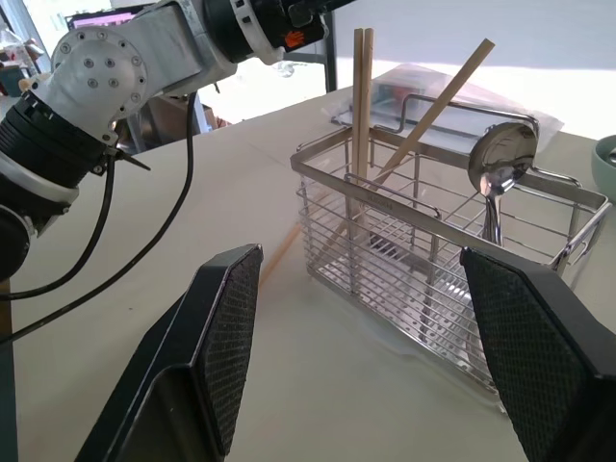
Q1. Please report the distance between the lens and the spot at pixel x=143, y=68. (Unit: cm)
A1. 24.7

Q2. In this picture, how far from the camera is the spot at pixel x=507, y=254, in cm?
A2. 8.6

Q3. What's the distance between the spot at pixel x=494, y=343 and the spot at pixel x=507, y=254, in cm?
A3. 2.0

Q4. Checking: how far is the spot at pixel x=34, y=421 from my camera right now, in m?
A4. 0.298

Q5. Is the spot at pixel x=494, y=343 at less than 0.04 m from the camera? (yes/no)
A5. no

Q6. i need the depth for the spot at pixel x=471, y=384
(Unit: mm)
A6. 283

